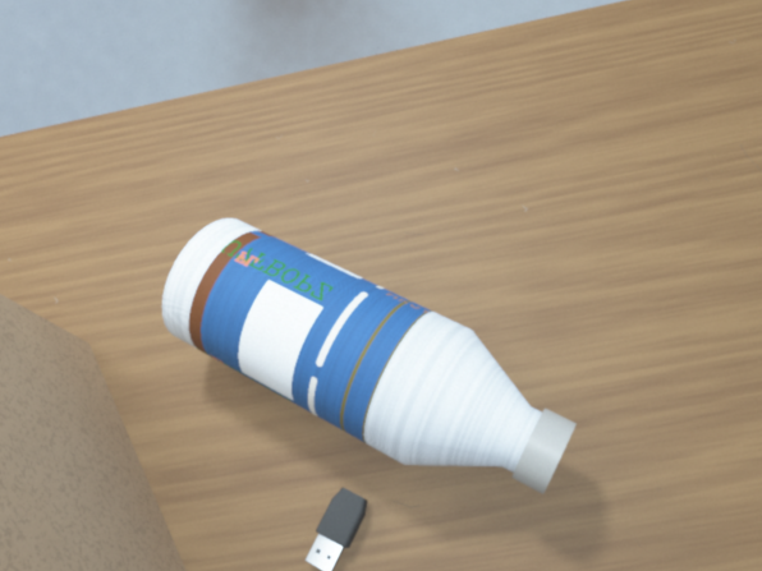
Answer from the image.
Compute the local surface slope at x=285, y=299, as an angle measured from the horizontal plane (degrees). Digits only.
3
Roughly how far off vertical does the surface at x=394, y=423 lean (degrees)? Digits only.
47
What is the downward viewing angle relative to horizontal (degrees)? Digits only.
65
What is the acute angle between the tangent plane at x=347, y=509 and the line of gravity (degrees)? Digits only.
87
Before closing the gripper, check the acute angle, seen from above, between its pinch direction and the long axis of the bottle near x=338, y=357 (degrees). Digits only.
31
